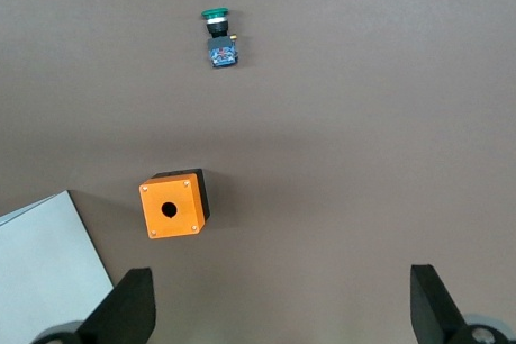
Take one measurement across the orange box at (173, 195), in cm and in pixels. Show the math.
Actual size ≈ 8.9 cm
Edges: (169, 172), (180, 235)
Size in the image = √((180 − 169)² + (235 − 172)²) = 64 px
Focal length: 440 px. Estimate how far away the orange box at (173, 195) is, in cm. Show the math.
Distance from the camera = focal length × actual size ÷ size in the image = 440 × 8.9 ÷ 64 = 61.2 cm
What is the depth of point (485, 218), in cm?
64.9
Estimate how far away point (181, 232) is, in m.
0.596
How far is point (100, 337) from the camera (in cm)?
11.4
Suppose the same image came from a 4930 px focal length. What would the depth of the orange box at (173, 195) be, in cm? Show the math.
Distance from the camera = focal length × actual size ÷ size in the image = 4930 × 8.9 ÷ 64 = 685.6 cm
